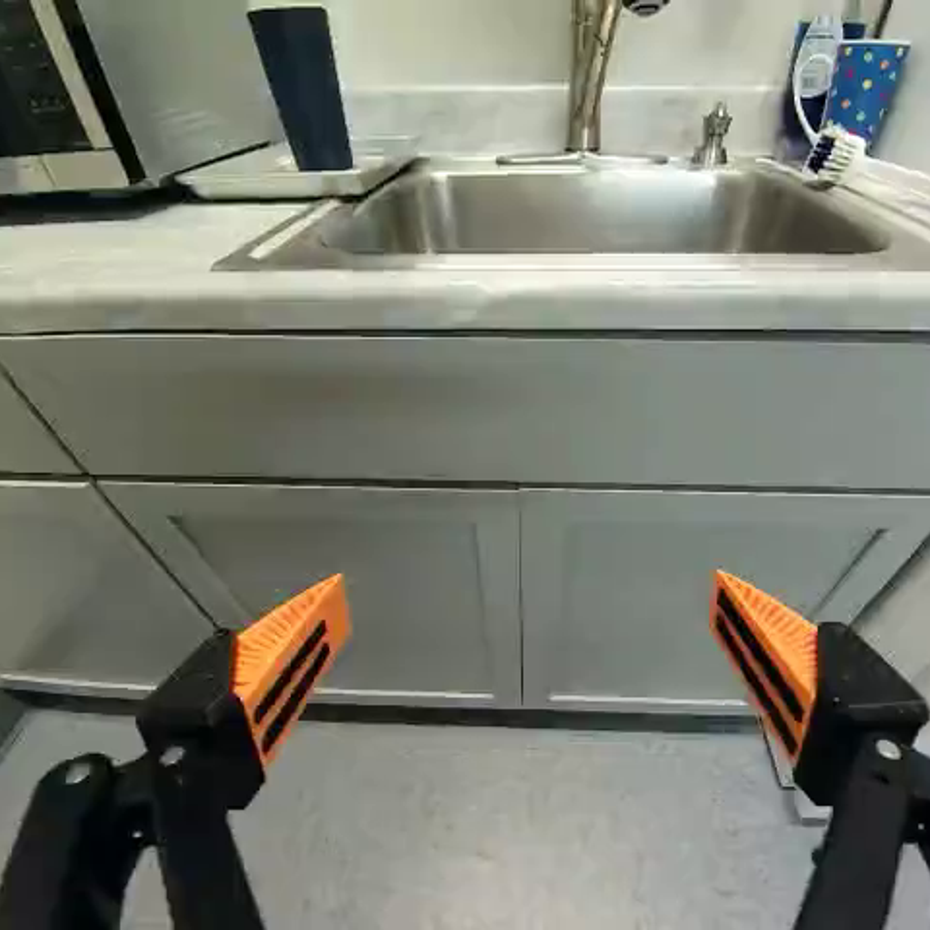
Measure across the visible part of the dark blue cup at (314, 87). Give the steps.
Actual size: about 7.5 cm
Edge pixels: (273, 94), (338, 83)
Apparent size = sqrt((338 - 273)^2 + (94 - 83)^2) = 66 px
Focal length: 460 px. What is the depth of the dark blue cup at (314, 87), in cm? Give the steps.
Distance from the camera = focal length * actual size / apparent size = 460 * 7.5 / 66 = 52.3 cm
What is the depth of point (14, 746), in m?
0.91
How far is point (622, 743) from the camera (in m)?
0.94
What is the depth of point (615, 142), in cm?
77.3
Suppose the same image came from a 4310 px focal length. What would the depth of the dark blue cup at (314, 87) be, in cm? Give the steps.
Distance from the camera = focal length * actual size / apparent size = 4310 * 7.5 / 66 = 489.8 cm
